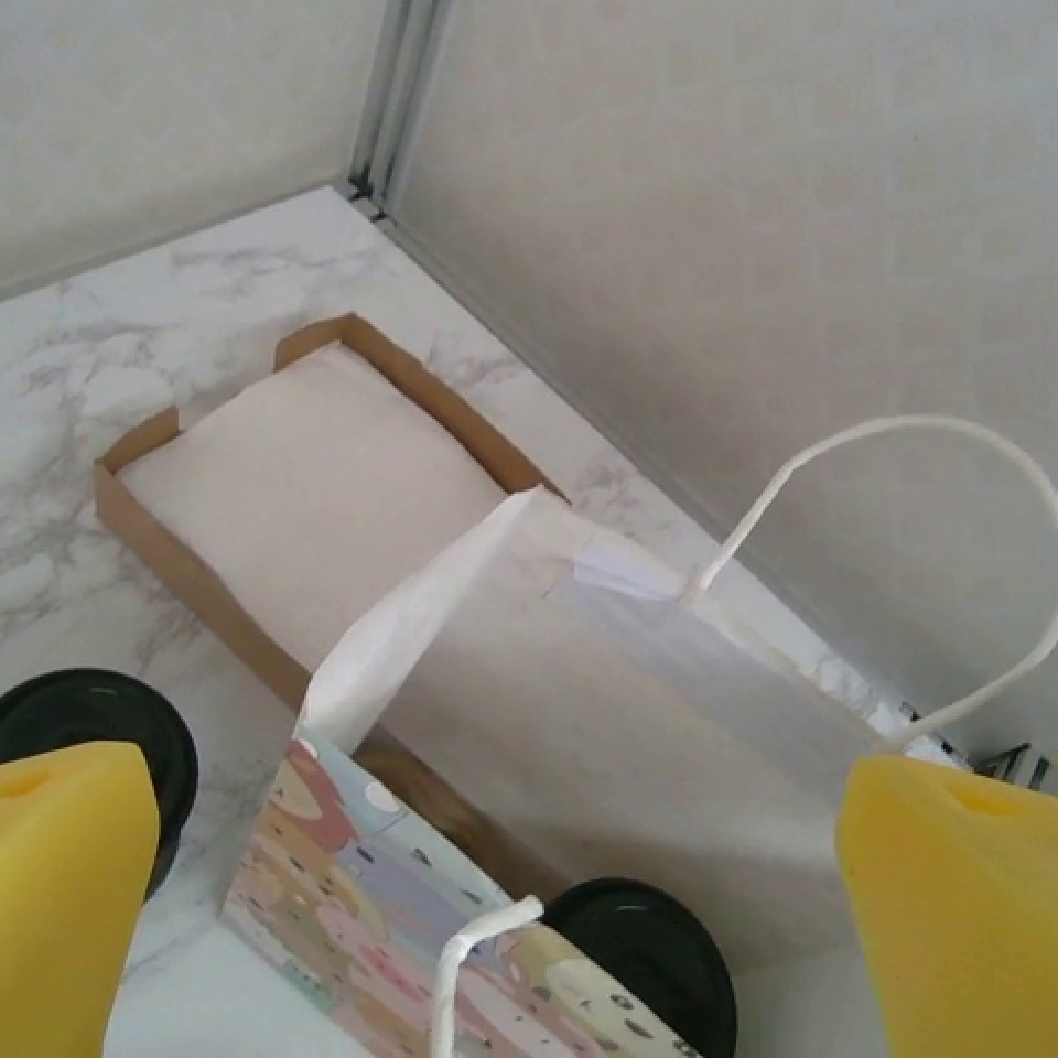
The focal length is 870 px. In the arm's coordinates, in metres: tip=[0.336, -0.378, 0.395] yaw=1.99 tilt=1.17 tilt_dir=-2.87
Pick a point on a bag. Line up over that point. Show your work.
Bag: at (516, 664)
Where the gripper would land: (221, 1055)
Error right in the picture ≈ 0.075 m
Error up in the picture ≈ 0.125 m
Picture right, in the arm's axes = (cos(yaw), sin(yaw)) = (cos(1.99), sin(1.99)) = (-0.407, 0.913)
Picture up, in the arm's axes = (-sin(yaw), cos(yaw)) = (-0.913, -0.407)
Move = error right × picture right + error up × picture up = 0.075 × (-0.407, 0.913) + 0.125 × (-0.913, -0.407) = (-0.145, 0.018) m
Goal = tip + move = (0.336, -0.378) + (-0.145, 0.018) = (0.191, -0.360) m
Length of the move = √((-0.145)² + 0.018²) = 0.146 m
Lined up before the move (within 0.02 m)? 0.146 ≥ 0.02, so no
